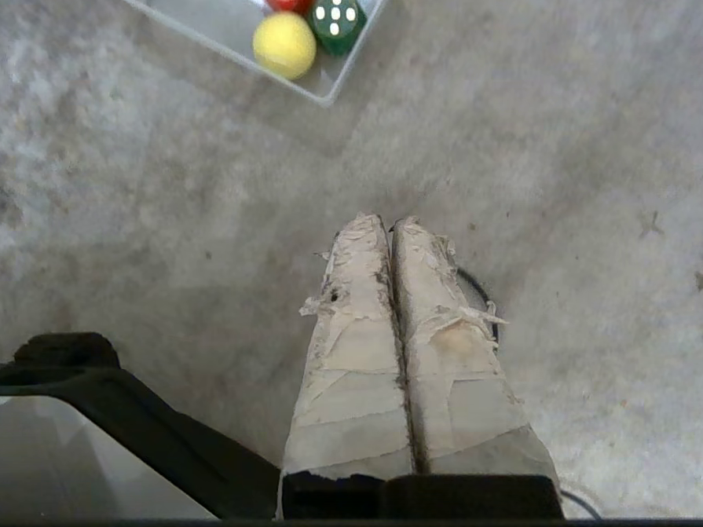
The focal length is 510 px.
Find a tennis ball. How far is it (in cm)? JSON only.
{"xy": [284, 45], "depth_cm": 50.1}
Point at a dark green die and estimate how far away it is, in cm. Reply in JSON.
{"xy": [337, 16], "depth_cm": 50.6}
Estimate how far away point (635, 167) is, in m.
0.547
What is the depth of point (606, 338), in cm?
55.9
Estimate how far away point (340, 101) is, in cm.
56.2
